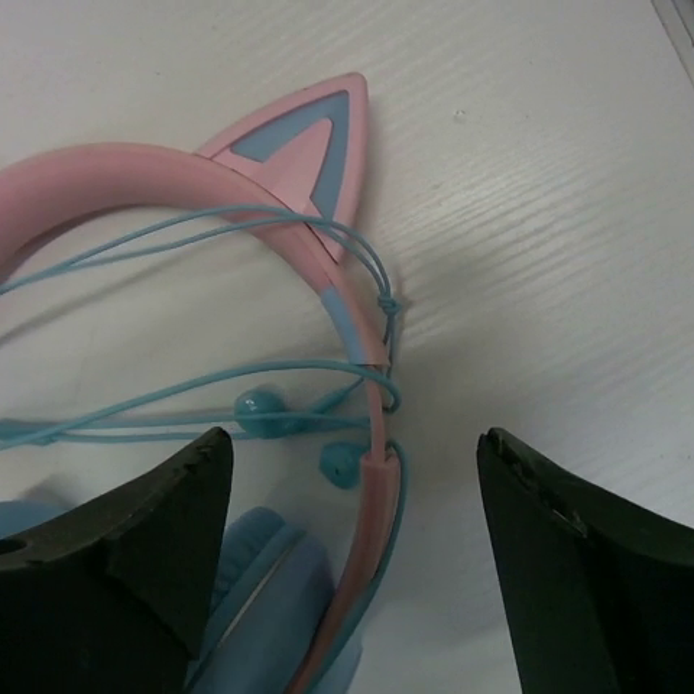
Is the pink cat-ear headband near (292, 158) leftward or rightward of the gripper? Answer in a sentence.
That's left.
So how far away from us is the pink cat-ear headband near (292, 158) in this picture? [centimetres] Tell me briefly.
Looks like 16.0 cm.
